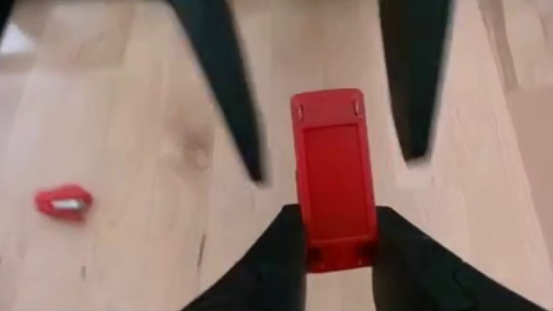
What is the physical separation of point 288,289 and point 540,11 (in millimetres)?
411

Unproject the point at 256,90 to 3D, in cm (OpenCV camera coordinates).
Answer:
(-1.7, -5.6, 38.0)

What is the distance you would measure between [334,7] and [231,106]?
12.74 inches

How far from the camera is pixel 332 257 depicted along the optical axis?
9.6 cm

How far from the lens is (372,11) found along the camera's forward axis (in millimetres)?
402

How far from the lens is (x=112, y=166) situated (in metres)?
0.37

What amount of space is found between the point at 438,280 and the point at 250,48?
35.8 cm

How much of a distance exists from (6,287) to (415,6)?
349 millimetres

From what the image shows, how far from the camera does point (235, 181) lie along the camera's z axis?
1.127 feet

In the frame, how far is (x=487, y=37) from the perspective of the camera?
371mm

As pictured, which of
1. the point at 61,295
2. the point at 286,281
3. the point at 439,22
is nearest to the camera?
the point at 286,281

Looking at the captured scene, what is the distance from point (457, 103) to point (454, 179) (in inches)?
2.63

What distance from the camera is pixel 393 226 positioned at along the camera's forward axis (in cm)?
9.2

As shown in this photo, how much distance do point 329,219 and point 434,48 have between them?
0.170 ft

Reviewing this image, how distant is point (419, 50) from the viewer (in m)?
0.11

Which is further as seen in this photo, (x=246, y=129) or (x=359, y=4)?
(x=359, y=4)

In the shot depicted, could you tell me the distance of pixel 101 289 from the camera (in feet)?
1.05

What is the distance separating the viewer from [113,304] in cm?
31.4

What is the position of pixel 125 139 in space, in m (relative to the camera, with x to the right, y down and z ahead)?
(-0.126, -0.014, 0.377)

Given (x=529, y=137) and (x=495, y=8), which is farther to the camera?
(x=495, y=8)

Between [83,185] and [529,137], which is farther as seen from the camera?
[83,185]

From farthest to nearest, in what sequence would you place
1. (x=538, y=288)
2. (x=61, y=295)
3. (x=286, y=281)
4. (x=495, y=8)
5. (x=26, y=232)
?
(x=495, y=8), (x=26, y=232), (x=61, y=295), (x=538, y=288), (x=286, y=281)

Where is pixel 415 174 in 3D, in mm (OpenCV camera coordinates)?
(103, 14, 324)
